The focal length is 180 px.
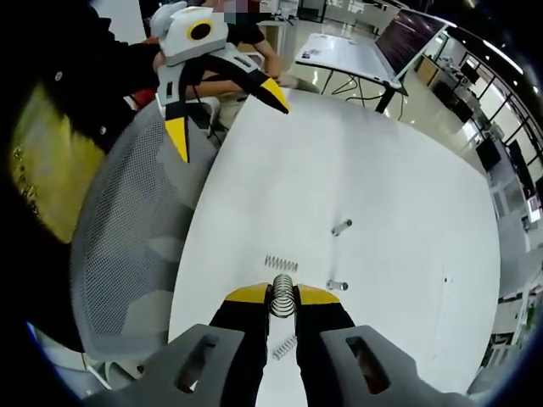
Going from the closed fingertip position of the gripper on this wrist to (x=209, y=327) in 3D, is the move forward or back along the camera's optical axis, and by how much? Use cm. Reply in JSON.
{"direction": "back", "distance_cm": 6.9}

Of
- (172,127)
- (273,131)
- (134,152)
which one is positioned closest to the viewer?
(172,127)

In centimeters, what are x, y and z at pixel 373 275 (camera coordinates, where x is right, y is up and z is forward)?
(17.0, -12.4, 27.6)

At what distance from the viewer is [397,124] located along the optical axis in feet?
1.45

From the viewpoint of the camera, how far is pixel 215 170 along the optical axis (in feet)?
1.09

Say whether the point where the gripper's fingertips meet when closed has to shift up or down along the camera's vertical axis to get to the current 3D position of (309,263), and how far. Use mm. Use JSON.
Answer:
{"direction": "down", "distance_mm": 29}

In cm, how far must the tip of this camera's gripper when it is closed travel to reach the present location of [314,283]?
16.4

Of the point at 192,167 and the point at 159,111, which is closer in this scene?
the point at 159,111

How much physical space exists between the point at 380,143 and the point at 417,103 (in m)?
3.07

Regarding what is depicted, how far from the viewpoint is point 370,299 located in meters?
0.26

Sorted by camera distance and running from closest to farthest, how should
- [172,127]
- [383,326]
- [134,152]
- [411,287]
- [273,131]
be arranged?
[172,127], [134,152], [383,326], [411,287], [273,131]

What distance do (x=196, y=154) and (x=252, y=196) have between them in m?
0.14

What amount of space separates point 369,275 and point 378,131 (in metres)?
0.38

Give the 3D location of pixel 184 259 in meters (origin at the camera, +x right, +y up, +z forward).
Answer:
(-0.161, -0.090, 0.268)

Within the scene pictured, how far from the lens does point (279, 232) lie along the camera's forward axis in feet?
0.97

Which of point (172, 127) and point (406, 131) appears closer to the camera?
point (172, 127)

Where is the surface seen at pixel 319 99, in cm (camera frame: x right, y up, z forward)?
(11.6, 31.1, 44.3)

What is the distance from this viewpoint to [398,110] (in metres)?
1.76

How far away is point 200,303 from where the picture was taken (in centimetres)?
24.3

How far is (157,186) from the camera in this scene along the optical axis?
0.25m

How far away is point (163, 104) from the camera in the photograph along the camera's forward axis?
0.439 feet

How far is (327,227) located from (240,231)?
148 mm

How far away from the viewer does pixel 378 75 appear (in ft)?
0.96

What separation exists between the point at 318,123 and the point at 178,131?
349 millimetres

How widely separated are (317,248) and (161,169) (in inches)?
11.63

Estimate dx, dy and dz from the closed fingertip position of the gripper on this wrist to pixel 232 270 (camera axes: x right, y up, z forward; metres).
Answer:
(-0.078, -0.038, 0.143)

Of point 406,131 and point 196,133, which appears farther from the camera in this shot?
point 406,131
